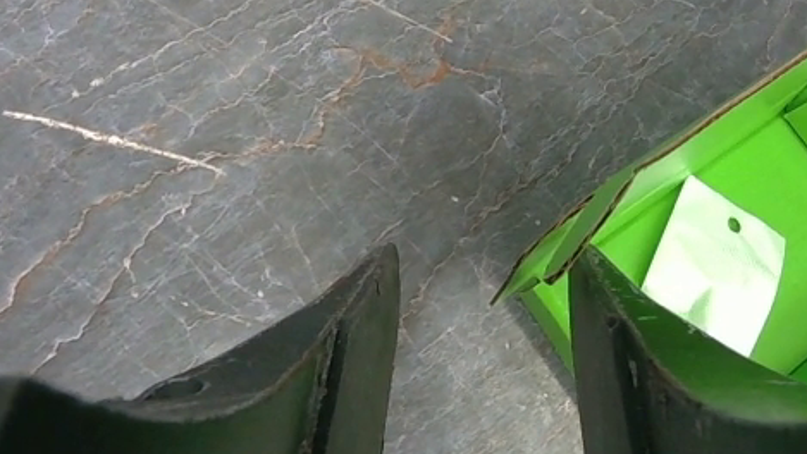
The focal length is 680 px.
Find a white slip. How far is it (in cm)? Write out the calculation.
Location: (714, 262)
Edge pixels: (663, 232), (773, 298)
Span in pixels = sqrt((773 - 663)^2 + (298 - 232)^2) = 128 px
True span ≈ 4.5 cm
Depth = focal length * true span / span in pixels = 680 * 4.5 / 128 = 23.9 cm
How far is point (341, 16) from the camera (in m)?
0.235
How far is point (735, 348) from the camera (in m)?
0.223
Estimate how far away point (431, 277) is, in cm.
22.0
